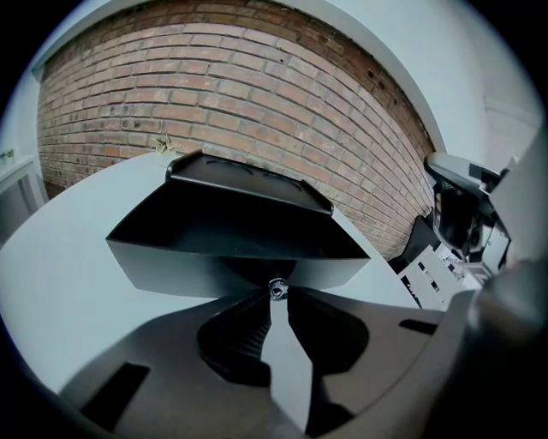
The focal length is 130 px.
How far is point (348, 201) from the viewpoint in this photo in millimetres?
622

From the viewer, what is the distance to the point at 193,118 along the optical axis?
330mm

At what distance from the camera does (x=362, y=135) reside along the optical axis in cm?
43.8

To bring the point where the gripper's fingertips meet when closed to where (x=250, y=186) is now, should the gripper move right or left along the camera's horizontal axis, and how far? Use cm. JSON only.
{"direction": "left", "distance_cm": 4.2}

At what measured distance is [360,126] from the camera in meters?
0.417

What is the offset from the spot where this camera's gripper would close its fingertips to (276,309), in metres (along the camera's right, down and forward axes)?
(-0.007, 0.038, 0.007)

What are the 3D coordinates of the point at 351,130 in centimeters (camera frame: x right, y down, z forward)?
(31.3, -37.4, 42.6)

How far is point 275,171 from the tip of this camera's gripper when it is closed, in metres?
0.455

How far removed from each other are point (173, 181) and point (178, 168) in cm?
2.4

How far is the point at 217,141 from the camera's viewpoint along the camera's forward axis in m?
0.391

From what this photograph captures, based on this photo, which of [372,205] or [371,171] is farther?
[372,205]

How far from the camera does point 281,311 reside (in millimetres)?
116

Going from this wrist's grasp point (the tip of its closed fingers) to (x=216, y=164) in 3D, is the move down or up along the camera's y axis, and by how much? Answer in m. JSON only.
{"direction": "up", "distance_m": 0.149}

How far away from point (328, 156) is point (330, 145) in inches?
1.81

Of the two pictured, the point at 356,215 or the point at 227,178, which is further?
the point at 356,215

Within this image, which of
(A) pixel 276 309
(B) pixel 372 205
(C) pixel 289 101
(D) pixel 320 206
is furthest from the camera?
(B) pixel 372 205

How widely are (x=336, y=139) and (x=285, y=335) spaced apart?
0.605 metres

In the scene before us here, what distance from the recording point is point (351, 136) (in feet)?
1.447

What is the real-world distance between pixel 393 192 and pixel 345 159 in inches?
18.13

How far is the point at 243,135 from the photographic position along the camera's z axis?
39.7cm

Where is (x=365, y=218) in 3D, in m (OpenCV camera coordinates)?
(0.557, -0.017, 0.715)

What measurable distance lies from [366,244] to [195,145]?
2.150ft

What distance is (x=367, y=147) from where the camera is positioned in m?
0.473

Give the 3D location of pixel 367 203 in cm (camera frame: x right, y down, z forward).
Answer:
(53.1, -10.0, 65.3)

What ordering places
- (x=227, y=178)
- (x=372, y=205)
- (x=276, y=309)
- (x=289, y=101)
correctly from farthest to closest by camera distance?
(x=372, y=205) > (x=289, y=101) > (x=227, y=178) > (x=276, y=309)

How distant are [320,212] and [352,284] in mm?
130
